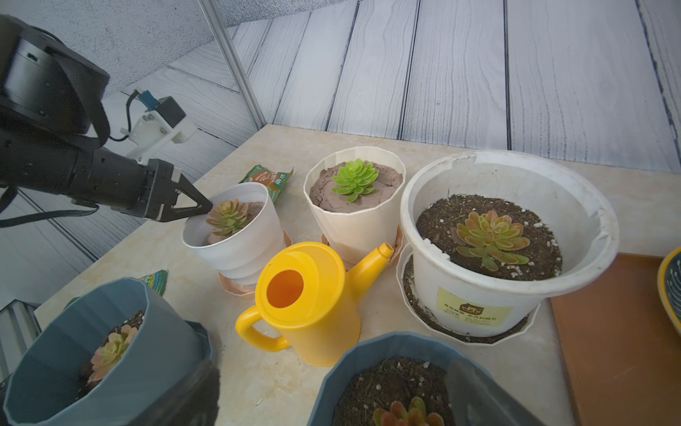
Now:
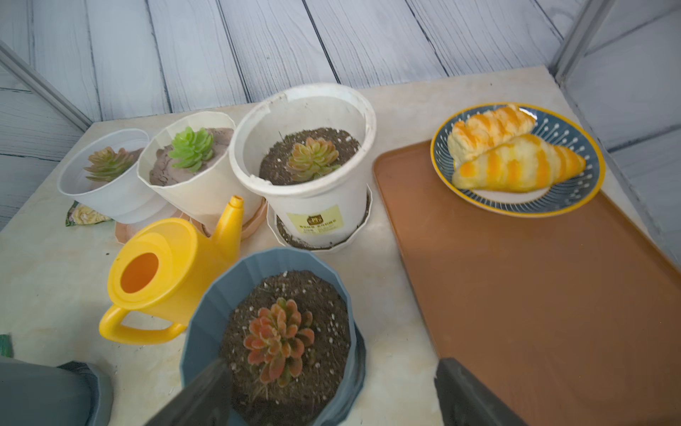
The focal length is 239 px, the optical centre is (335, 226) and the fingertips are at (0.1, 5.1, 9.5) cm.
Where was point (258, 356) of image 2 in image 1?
out of view
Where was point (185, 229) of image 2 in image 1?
[334, 263]
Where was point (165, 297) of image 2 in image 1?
[301, 328]
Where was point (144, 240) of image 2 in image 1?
[295, 257]
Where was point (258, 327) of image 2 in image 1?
[389, 423]
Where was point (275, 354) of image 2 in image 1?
out of view
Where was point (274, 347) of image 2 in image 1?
out of view
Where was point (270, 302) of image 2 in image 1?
[403, 395]
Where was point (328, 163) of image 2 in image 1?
[513, 250]
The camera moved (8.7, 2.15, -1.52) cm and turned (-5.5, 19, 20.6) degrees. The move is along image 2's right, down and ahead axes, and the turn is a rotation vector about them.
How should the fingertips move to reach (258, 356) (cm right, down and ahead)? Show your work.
Same point in image 1: out of view, so can't triangulate
Depth by eye: about 19.1 cm
Right of the camera: about -6.2 cm
Down from the camera: about 9.6 cm
Offset = (right, down, depth) - fingertips = (-6.2, 9.6, 19.1) - (0.1, 5.1, 9.5) = (-6.3, 4.5, 9.6) cm
Between the fingers? no
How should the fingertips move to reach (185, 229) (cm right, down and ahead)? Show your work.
Same point in image 1: (334, 263)
Lens distortion: small
With the camera's turn undone = (334, 263) rotated by (5.5, -19, -20.6) degrees = (264, 254)
Disparity in x = 264 - 185 = 79 px
Pixels from centre = 264 - 335 = -71 px
Depth = (focal length * move right - pixels from centre * move ahead) / disparity = (239 * 8.7 - (-71) * (-1.52)) / 79 = (2079.3 - 107.92) / 79 = 1971.38 / 79 = 25.0 cm
Right of the camera = (x - centre x) * depth / focal length = (185 - 335) * 25.0 / 239 = -15.7 cm
Down from the camera = (y - centre y) * depth / focal length = (229 - 226) * 25.0 / 239 = 0.3 cm
Offset = (right, down, depth) - fingertips = (-15.7, 0.3, 25.0) - (0.1, 5.1, 9.5) = (-15.8, -4.8, 15.5) cm
Between the fingers? no
